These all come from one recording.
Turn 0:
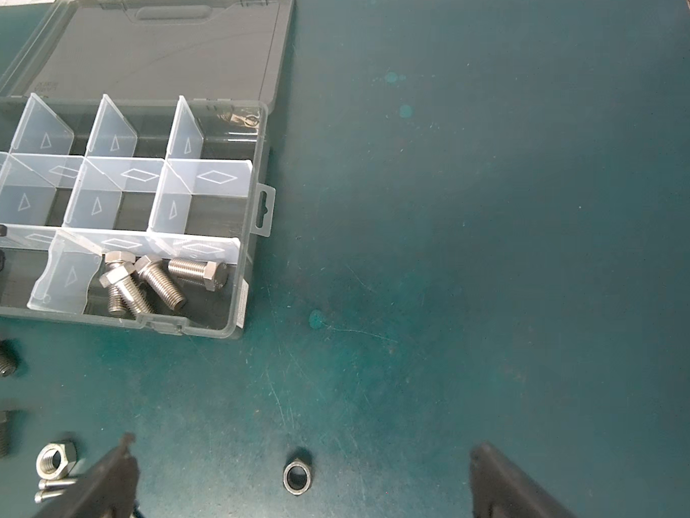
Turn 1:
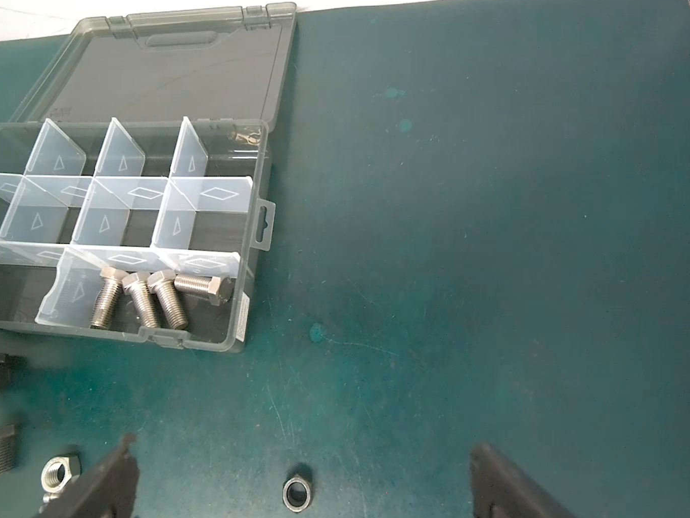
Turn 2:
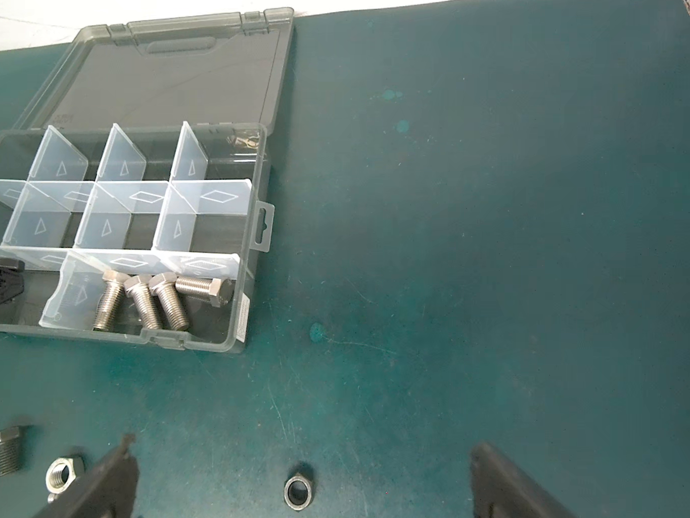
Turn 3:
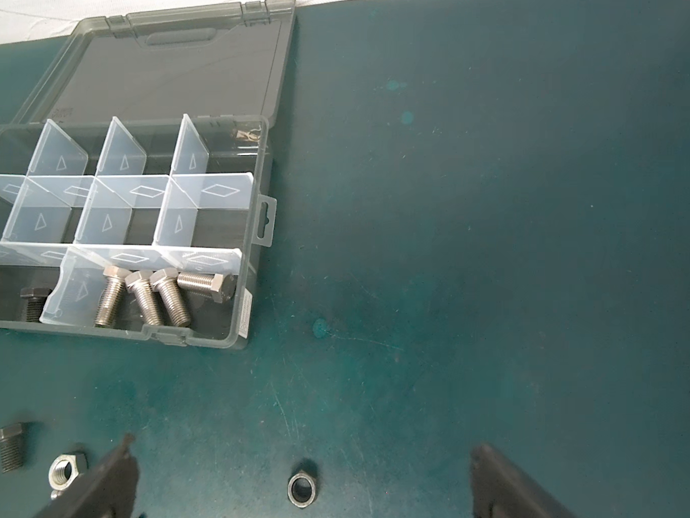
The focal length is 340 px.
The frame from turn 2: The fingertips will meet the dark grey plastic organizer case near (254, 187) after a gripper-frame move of 37 mm to the left, 13 mm up and 237 mm forward.
